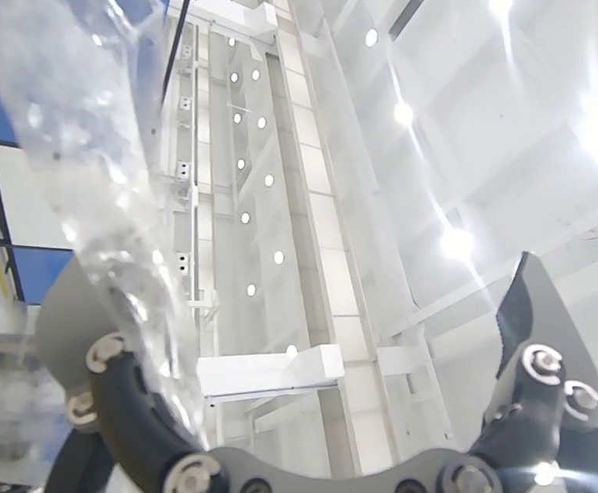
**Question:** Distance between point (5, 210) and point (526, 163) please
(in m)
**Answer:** Just about 7.110 m.

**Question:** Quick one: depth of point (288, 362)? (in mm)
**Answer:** It's about 7841 mm away.

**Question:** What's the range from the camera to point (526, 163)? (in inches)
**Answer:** 237.6 in, roughly.

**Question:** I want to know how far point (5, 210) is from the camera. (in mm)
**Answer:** Roughly 3310 mm.

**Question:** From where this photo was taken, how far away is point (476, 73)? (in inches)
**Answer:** Its depth is about 267.8 in.

